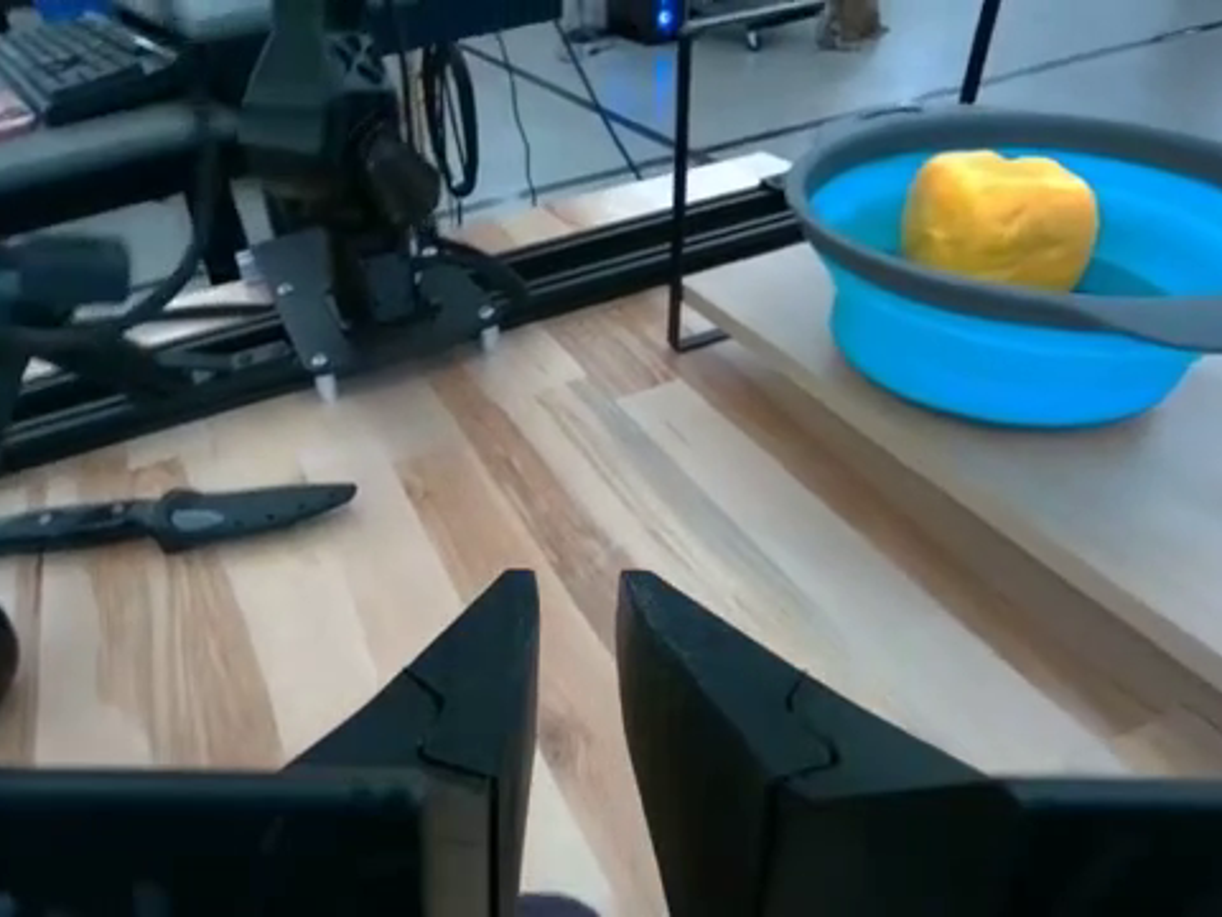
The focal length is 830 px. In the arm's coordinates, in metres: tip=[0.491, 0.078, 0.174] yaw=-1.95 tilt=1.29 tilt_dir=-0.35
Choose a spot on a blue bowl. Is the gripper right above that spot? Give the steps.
Blue bowl: pixel (1032, 332)
Going straight down, the gripper lands: below the picture
Gap right in the picture ≈ 0.172 m
Gap up in the picture ≈ 0.186 m
Picture right, in the arm's axes = (cos(yaw), sin(yaw)) = (cos(-1.95), sin(-1.95)) = (-0.370, -0.929)
Picture up, in the arm's axes = (-sin(yaw), cos(yaw)) = (0.929, -0.370)
Move = gap right × picture right + gap up × picture up = 0.172 × (-0.370, -0.929) + 0.186 × (0.929, -0.370) = (0.109, -0.229) m
Goal = tip + move = (0.491, 0.078) + (0.109, -0.229) = (0.600, -0.151) m
Length of the move = √(0.109² + (-0.229)²) = 0.254 m
Lined up (within 0.02 m)? 0.254 ≥ 0.02, so no
